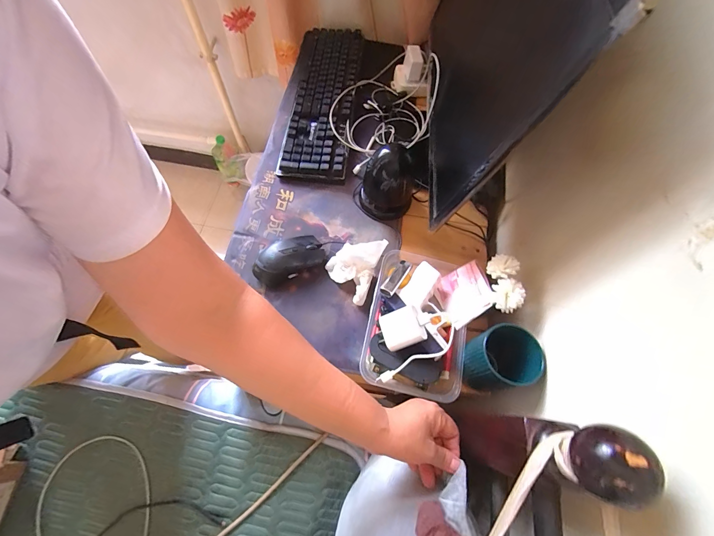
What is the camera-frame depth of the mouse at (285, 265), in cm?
51.8
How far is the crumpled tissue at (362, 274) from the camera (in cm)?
49.7
